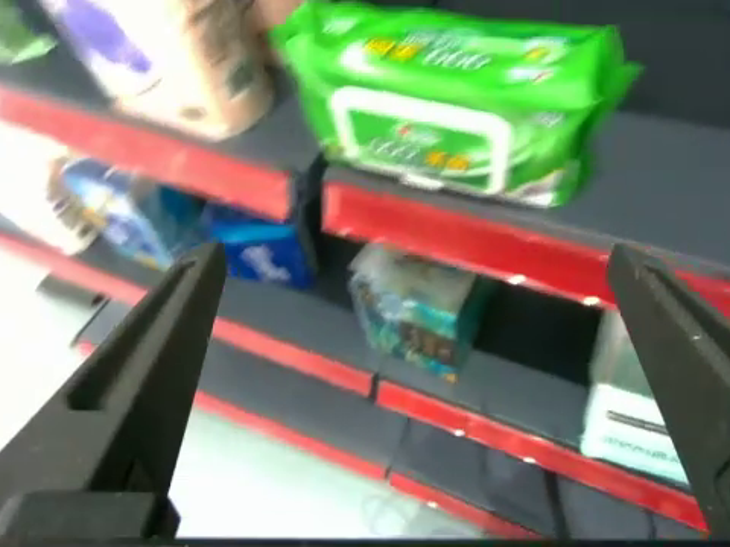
- Estimate depth: pixel column 569, row 237.
A: 58.4 centimeters
B: 32.4 centimeters
- B
- Of pixel column 572, row 397 and the green wipes pack at column 452, row 99, is the latter farther from the camera?
A: Yes
B: No
- B
- What's the camera's distance to pixel column 352, row 310?
A: 29.8 centimeters
B: 84.2 centimeters
C: 50.1 centimeters
- B
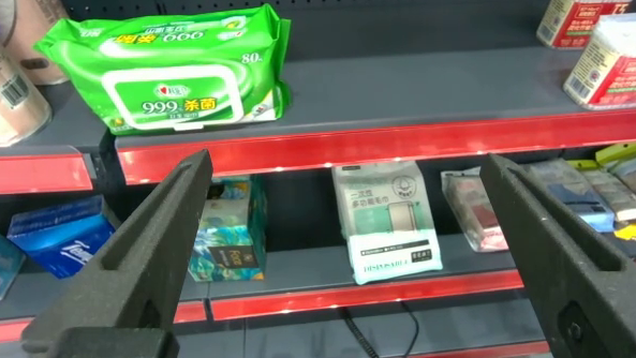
- Estimate depth: the wipes pack at column 168, row 69.
A: 118.2 centimeters
B: 30.6 centimeters
C: 15.6 centimeters
D: 60.2 centimeters
- B
- Of pixel column 600, row 285 and pixel column 207, row 308, is the latter farther from the camera?
A: No
B: Yes
- B
- What's the camera's distance to pixel column 337, row 42?
A: 49.6 centimeters
B: 78.4 centimeters
- A
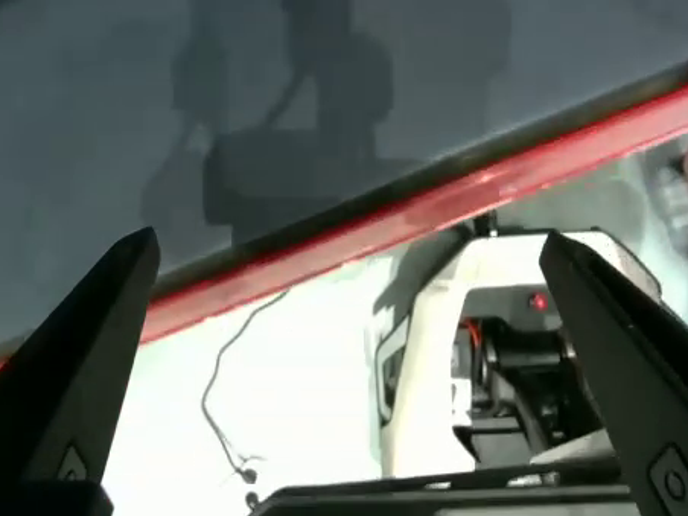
- Estimate depth: pixel column 60, row 189.
A: 13.0 centimeters
B: 56.4 centimeters
C: 21.2 centimeters
D: 34.6 centimeters
- C
- Of pixel column 352, row 32 and pixel column 149, row 411, is the latter farther from the camera?
A: No
B: Yes
- B
- What's the camera's distance to pixel column 356, row 72?
A: 12.4 centimeters
B: 7.5 centimeters
C: 20.3 centimeters
D: 33.3 centimeters
- C
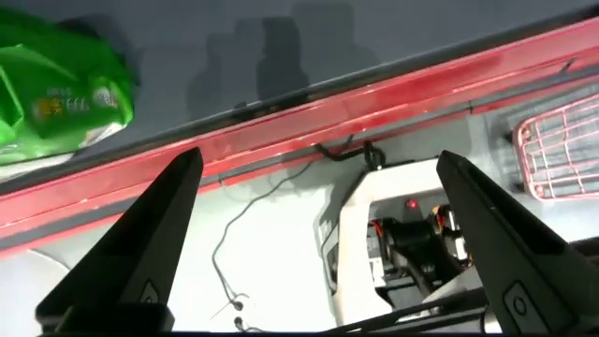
- Estimate depth: pixel column 26, row 266.
A: 223.1 centimeters
B: 824.2 centimeters
C: 116.1 centimeters
D: 428.8 centimeters
- C
- Of pixel column 246, row 61 and pixel column 308, row 224, is the latter farther from the camera?
A: No
B: Yes
- B
- What's the camera's distance to pixel column 221, row 120?
A: 22.0 centimeters
B: 102.9 centimeters
C: 47.5 centimeters
- A
